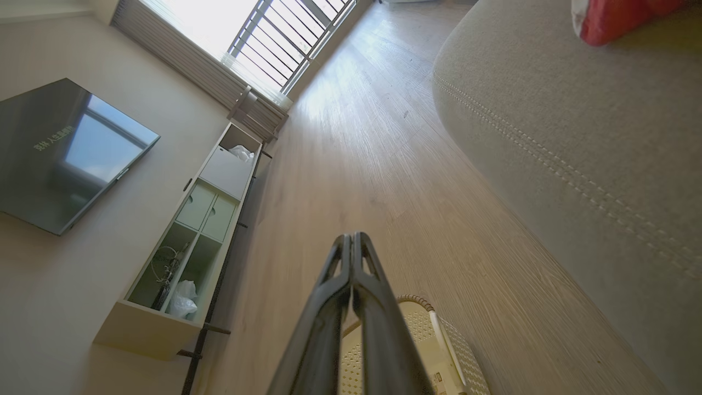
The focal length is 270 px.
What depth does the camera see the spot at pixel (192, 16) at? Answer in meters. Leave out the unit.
2.924

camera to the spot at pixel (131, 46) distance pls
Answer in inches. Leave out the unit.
108.1

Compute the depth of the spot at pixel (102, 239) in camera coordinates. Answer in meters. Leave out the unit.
1.480

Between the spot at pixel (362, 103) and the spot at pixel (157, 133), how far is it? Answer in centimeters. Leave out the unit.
180.1

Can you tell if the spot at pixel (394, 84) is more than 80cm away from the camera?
Yes

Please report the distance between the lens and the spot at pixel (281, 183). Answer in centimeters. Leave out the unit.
202.0

